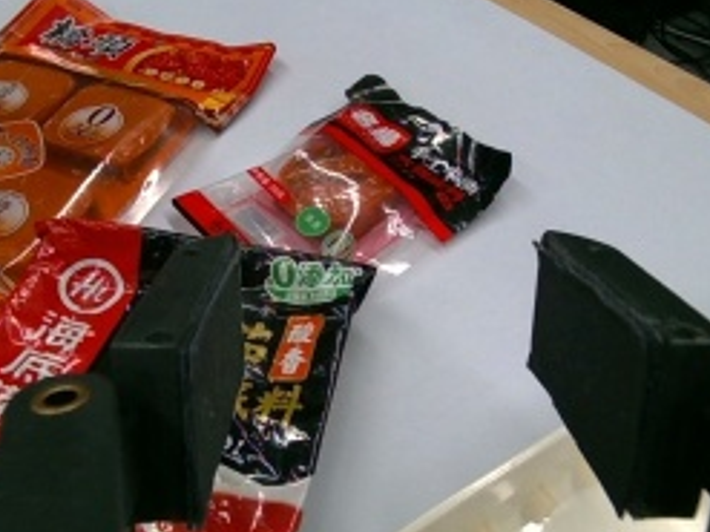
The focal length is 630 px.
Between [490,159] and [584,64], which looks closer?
[490,159]

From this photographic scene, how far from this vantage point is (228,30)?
44.7cm

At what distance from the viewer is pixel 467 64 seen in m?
0.432

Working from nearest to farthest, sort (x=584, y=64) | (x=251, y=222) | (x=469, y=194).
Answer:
(x=251, y=222) < (x=469, y=194) < (x=584, y=64)

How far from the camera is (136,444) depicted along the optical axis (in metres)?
0.070

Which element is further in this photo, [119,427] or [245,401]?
[245,401]

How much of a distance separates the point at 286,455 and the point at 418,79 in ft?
0.928

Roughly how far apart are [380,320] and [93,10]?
13.01 inches

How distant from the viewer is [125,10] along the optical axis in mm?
458

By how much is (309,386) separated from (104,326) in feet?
0.307

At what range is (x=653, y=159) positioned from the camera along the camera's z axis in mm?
374

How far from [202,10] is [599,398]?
46.0cm

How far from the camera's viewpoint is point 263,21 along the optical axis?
1.501 feet

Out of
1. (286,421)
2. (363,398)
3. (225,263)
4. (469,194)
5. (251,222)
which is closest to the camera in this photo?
(225,263)

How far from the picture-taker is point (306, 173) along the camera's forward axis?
32.3 cm

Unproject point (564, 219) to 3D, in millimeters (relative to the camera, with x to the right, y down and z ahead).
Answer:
(113, -25, 340)

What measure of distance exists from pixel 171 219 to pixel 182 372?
270mm

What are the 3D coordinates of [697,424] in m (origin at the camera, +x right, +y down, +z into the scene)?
(0.039, 0.018, 0.073)

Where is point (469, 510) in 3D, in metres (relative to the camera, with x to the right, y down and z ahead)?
(0.035, 0.074, 0.193)

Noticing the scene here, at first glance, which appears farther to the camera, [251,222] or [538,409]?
[251,222]

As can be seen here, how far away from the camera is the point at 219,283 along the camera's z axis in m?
0.086

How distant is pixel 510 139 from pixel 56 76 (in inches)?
11.13

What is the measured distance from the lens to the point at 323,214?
0.308m
